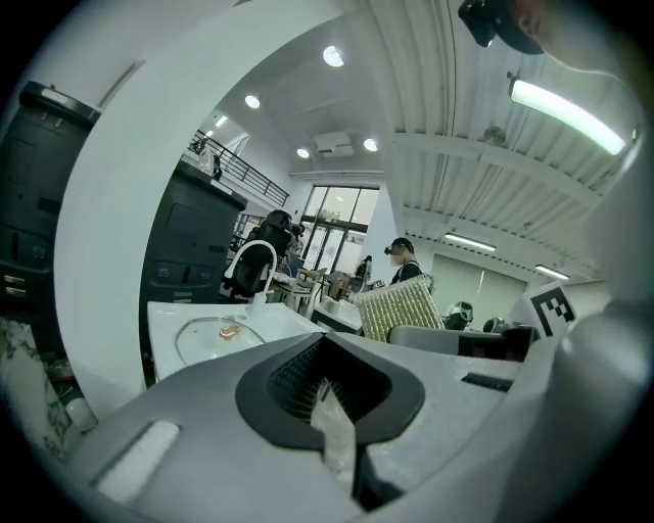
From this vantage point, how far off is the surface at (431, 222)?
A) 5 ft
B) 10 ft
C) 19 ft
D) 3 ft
B
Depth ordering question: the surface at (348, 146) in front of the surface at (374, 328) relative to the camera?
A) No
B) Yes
A
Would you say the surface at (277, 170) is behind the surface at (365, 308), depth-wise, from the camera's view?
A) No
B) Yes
B
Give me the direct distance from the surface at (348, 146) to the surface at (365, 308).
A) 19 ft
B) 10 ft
A
